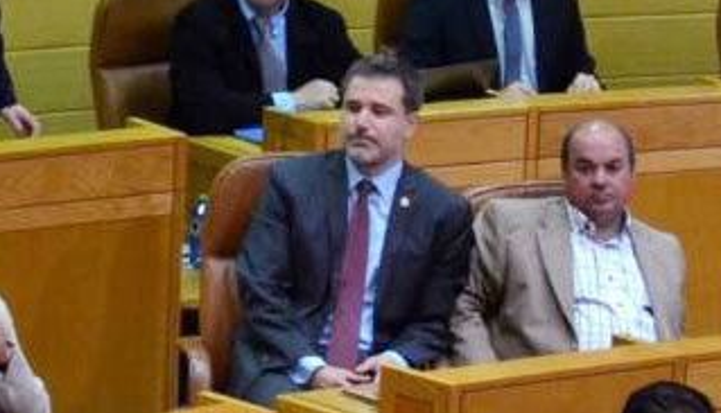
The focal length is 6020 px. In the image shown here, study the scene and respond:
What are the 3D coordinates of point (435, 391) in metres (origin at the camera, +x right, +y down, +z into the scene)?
(0.13, 0.32, 10.50)

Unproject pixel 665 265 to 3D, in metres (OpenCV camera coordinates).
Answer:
(0.62, 0.12, 12.17)

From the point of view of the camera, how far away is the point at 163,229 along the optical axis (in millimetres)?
12912

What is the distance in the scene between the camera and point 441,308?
12.1m

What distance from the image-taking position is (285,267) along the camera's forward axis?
39.1 feet

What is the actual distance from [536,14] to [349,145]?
2.76 meters

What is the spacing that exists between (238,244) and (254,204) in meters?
0.09

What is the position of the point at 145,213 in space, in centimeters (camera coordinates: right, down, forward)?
(-46, 1, 1285)

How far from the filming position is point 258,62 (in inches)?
556

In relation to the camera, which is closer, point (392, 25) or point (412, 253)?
point (412, 253)

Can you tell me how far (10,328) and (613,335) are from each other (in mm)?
1752

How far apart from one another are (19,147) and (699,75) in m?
5.36

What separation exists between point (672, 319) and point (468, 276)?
0.42 m

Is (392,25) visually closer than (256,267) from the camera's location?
No

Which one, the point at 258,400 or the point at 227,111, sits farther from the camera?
the point at 227,111

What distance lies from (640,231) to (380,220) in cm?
56

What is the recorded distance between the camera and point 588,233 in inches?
476

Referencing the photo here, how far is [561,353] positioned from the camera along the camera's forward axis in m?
11.6

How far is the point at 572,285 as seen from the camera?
474 inches

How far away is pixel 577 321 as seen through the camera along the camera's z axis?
474 inches

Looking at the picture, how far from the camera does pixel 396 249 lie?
12.0 metres
